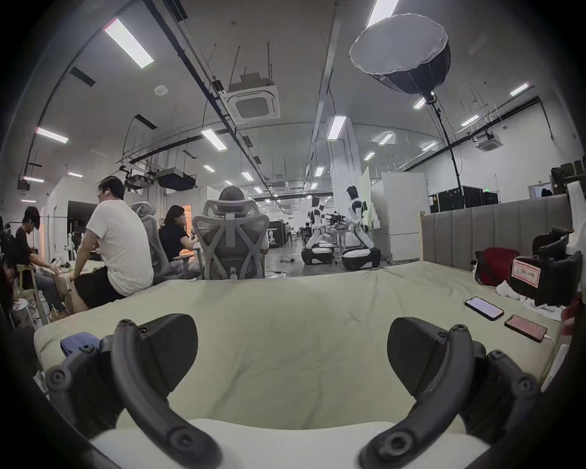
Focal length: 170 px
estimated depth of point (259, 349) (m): 0.38
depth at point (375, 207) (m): 3.63
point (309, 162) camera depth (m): 6.95
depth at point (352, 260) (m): 2.91
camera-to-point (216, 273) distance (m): 1.16
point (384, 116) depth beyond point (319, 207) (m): 1.06
